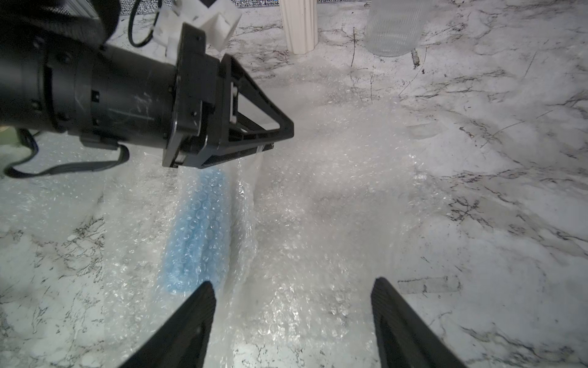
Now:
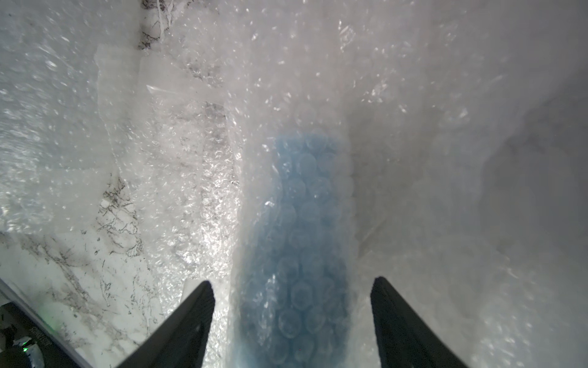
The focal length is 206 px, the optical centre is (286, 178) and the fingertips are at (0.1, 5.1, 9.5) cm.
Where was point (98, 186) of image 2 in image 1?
[77, 219]
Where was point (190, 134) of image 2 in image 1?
[155, 185]
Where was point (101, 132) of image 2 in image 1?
[100, 180]
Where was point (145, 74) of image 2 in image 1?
[135, 156]
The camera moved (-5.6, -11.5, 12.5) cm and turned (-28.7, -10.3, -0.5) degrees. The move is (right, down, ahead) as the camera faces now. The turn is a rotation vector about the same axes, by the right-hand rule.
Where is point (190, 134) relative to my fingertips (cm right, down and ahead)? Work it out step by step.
In image 1: (155, 185)
Lens distortion: small, but non-square pixels can throw off triangulation
Estimated depth ~ 18.2 cm
Right of the camera ~ -8.4 cm
Down from the camera ~ -3.6 cm
Offset = (right, down, depth) - fingertips = (-8.4, -3.6, 18.2) - (0.1, 5.1, 9.5) = (-8.5, -8.7, 8.7) cm
Is that point where the fingertips would close? no
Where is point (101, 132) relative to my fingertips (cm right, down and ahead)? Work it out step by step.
In image 1: (100, 180)
Lens distortion: small
Without the rotation = (100, 180) rotated by (28.7, 10.3, 0.5) degrees = (142, 74)
Disparity in y = 74 - 132 = -58 px
Pixels from centre = 74 - 178 = -104 px
Depth = (focal length * move down - pixels from centre * move ahead) / disparity = (206 * (-11.5) - (-104) * 12.5) / (-58) = (-2369 - (-1300)) / (-58) = -1069 / (-58) = 18.4 cm
Right of the camera ~ -16.5 cm
Down from the camera ~ -3.9 cm
Offset = (right, down, depth) - fingertips = (-16.5, -3.9, 18.4) - (0.1, 5.1, 9.5) = (-16.6, -9.0, 8.9) cm
Is that point where the fingertips would close? no
